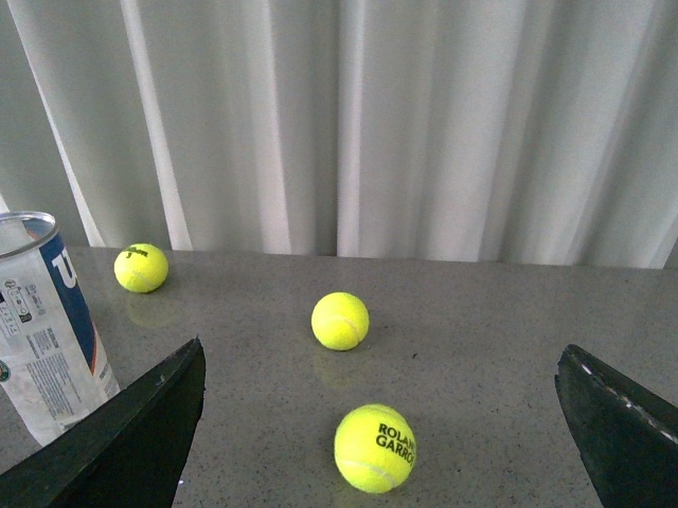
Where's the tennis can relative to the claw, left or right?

left

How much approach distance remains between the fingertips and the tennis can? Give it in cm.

15.6 centimetres

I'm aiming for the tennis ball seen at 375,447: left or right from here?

right

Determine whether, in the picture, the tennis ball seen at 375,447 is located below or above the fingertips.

below

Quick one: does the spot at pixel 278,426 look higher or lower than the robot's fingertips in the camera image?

lower

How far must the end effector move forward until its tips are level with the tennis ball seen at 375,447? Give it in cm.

13.5 centimetres

